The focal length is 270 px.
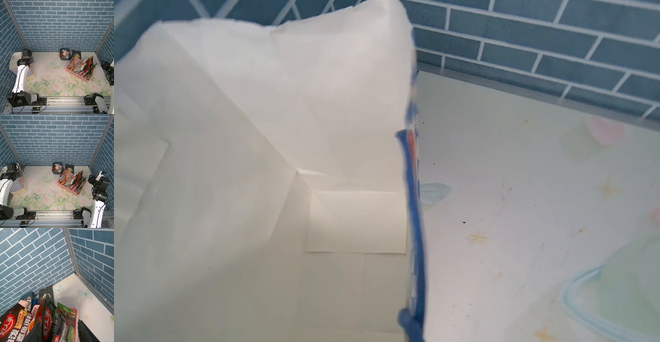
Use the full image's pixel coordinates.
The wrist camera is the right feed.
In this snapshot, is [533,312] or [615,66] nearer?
[533,312]

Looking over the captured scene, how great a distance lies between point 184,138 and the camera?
21.3cm

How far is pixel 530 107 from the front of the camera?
470 mm

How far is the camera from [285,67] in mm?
204

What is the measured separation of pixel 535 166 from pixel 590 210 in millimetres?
93

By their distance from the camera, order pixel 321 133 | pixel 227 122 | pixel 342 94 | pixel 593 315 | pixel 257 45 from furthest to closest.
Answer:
pixel 593 315 → pixel 321 133 → pixel 227 122 → pixel 342 94 → pixel 257 45

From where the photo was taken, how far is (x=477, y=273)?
0.355 m

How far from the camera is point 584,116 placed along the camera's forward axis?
45.2cm

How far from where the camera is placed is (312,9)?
33.9cm

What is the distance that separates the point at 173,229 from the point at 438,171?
33.4 cm

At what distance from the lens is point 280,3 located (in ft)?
0.957

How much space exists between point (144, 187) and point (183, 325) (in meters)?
0.113

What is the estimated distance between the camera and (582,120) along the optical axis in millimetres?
449

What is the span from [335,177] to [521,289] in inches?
11.27

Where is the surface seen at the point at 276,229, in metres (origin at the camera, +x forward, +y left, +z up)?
(0.332, 0.137, -0.069)

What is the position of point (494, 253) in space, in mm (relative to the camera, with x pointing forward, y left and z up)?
(365, -149, -109)

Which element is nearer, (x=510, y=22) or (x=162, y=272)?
(x=162, y=272)
